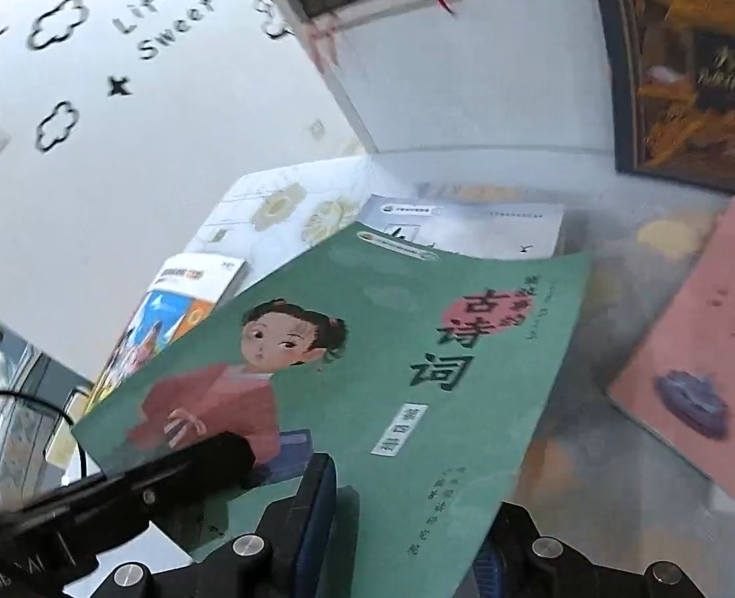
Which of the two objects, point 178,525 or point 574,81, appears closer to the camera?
point 178,525

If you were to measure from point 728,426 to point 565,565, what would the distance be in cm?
17.7

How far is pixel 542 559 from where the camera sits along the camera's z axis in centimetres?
6.1

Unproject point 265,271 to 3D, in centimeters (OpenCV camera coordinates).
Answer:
(-11.1, -3.1, 43.5)

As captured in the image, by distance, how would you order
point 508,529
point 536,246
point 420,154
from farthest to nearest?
point 420,154
point 536,246
point 508,529

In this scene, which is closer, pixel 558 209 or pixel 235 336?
pixel 235 336

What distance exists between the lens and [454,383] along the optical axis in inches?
5.45

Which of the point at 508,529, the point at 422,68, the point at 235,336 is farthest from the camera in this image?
the point at 422,68

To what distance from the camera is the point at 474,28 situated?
0.955 ft

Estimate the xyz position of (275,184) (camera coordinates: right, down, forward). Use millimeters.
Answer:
(-132, -168, 566)

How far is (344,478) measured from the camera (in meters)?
0.12

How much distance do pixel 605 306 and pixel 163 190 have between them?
4.846 ft

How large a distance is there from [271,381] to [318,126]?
2.00 m

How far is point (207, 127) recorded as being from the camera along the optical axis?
143.4cm

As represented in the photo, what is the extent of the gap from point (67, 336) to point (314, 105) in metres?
1.50

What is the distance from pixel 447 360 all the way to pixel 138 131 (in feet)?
4.89

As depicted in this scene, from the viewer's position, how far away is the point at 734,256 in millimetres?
199

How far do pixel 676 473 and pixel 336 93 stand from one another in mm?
465

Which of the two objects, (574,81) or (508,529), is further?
(574,81)

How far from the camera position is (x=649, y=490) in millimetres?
155

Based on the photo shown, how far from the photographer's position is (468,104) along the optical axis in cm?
36.8

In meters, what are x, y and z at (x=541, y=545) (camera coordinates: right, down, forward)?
(0.034, 0.048, 0.065)

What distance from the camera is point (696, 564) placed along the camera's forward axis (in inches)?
4.68
